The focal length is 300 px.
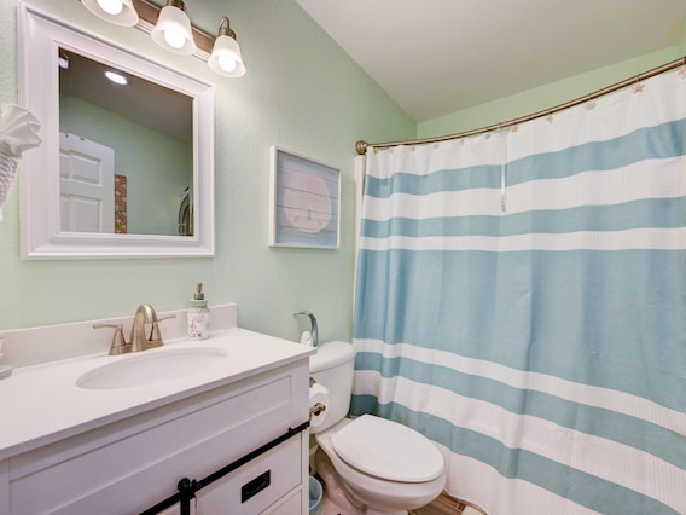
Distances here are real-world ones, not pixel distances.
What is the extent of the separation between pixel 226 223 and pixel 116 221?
36 cm

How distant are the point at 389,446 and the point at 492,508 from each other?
59 centimetres

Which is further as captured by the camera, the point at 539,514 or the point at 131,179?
the point at 539,514

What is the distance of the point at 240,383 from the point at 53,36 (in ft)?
3.50

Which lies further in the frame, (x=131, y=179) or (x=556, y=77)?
(x=556, y=77)

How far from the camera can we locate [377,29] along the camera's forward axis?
1544 millimetres

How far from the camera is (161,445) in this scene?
2.06 ft

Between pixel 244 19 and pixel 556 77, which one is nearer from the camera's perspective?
pixel 244 19

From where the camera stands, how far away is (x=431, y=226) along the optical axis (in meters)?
1.61

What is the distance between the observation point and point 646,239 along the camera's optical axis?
1.04 metres

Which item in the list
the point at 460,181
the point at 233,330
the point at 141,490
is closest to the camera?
the point at 141,490

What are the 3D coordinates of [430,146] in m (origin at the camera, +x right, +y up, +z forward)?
(0.49, 0.61, 1.66)

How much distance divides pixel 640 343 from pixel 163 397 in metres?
1.49

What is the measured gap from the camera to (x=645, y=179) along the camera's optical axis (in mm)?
1048

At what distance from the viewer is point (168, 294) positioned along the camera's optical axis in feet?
3.46

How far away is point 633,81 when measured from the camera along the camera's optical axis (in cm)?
108

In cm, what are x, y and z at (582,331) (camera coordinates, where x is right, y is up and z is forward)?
(93, -29, 116)

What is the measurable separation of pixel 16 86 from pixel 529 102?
2.32 metres

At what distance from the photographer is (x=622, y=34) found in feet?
4.57

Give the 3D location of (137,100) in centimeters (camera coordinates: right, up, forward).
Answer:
(-68, 52, 100)

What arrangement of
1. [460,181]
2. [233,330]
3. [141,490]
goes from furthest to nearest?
[460,181] → [233,330] → [141,490]

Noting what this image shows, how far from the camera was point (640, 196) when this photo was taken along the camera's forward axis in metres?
1.06

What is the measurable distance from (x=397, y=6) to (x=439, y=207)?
954mm
